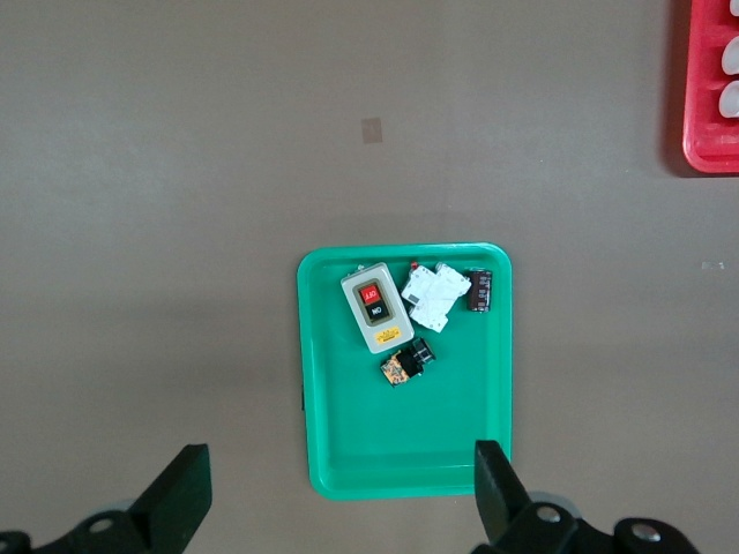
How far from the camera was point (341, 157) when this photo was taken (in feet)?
1.816

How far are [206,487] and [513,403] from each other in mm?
525

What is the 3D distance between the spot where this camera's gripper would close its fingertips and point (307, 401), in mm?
423

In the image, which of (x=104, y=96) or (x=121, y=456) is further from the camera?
(x=121, y=456)

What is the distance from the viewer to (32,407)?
0.594 meters

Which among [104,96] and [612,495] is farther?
[612,495]

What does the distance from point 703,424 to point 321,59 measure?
27.45 inches

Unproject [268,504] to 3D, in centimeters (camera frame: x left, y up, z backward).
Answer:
(14.5, -31.0, -61.8)

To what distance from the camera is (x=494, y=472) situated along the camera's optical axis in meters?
0.126

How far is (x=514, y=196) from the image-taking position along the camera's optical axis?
563mm

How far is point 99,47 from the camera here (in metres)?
0.532

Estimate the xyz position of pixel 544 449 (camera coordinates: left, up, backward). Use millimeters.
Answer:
(-235, -230, -611)

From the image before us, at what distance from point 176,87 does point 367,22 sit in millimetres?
244

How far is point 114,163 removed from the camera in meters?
0.551

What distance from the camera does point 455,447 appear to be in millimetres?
607

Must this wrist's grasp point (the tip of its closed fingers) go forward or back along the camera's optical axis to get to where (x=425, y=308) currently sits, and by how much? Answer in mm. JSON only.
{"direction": "forward", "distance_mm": 384}

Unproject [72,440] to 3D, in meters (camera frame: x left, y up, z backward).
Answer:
(0.408, -0.215, -0.601)

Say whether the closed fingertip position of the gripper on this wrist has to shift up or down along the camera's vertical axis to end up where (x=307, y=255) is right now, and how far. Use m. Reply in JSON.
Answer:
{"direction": "up", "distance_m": 0.095}

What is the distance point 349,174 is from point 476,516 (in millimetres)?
499

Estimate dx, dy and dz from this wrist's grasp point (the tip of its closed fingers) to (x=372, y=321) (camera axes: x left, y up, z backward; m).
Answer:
(-0.009, 0.016, -0.366)

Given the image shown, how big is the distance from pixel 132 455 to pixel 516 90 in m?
0.693

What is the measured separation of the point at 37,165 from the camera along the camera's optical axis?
0.550 meters

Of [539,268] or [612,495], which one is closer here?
[539,268]

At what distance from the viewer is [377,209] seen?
1.846 ft

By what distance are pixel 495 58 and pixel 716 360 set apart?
1.619ft
